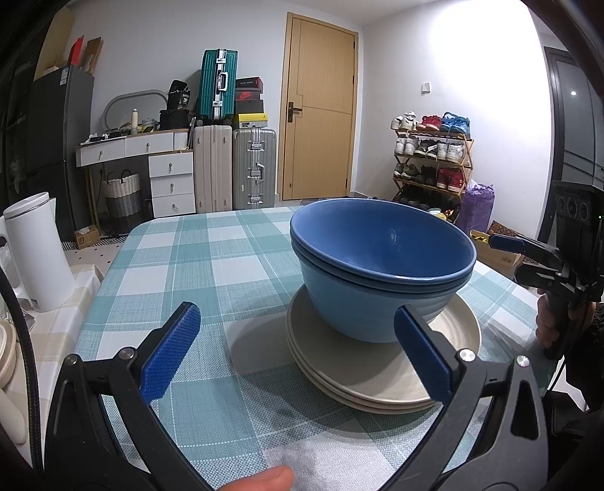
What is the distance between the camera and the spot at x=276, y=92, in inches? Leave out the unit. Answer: 96.8
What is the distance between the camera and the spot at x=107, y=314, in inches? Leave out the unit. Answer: 9.6
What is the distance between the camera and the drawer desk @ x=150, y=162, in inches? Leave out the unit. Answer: 66.2
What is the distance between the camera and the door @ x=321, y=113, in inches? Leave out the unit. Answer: 109.9
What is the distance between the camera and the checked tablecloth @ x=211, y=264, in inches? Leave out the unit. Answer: 16.4
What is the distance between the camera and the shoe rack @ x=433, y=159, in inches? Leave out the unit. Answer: 67.5
